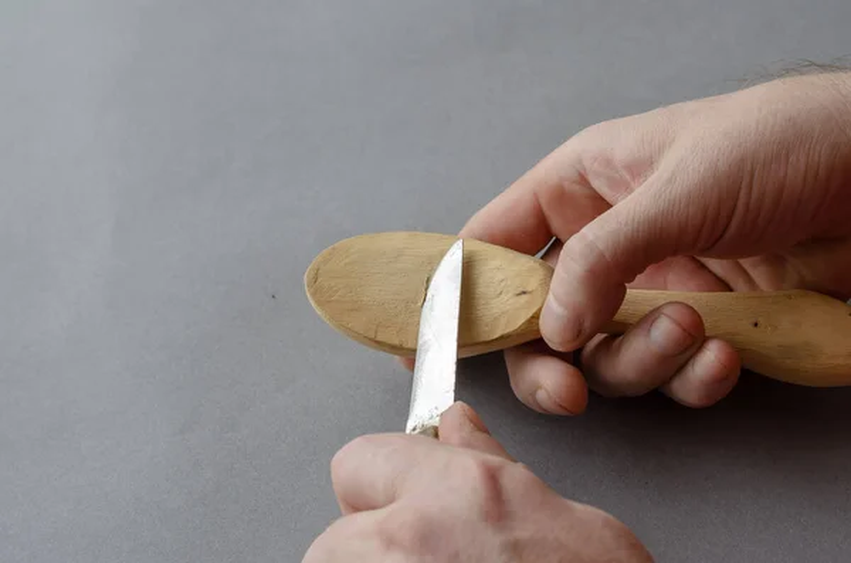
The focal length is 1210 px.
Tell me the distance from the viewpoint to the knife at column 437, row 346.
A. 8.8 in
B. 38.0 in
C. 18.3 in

C

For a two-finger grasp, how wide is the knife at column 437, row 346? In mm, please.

15 mm

